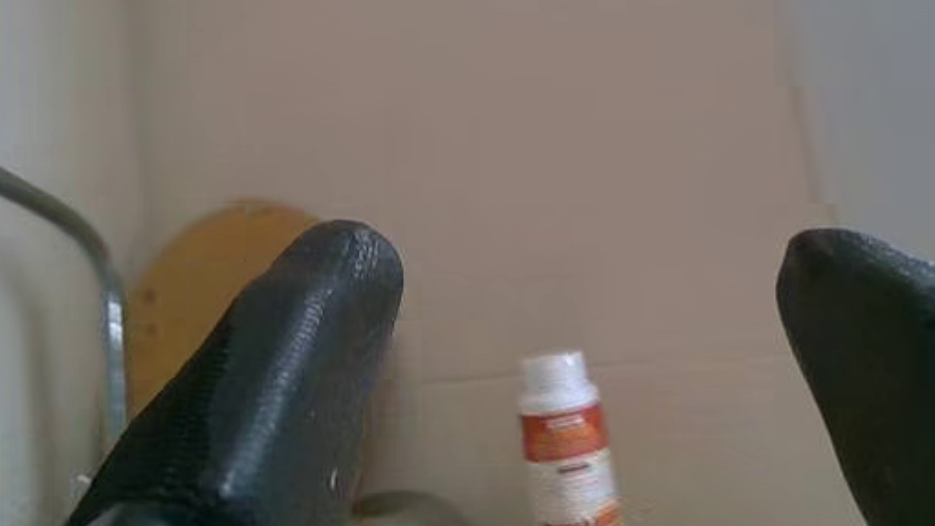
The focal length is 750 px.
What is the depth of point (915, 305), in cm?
7.3
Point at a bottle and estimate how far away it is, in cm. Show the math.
Pixel: (567, 479)
Opposite edges: (528, 485), (613, 472)
Apparent size = √((613 − 528)² + (485 − 472)²) = 86 px
Real size ≈ 4.9 cm
Depth = focal length × real size ÷ apparent size = 750 × 4.9 ÷ 86 = 42.7 cm
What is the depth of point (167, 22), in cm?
80.3
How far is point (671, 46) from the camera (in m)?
0.47
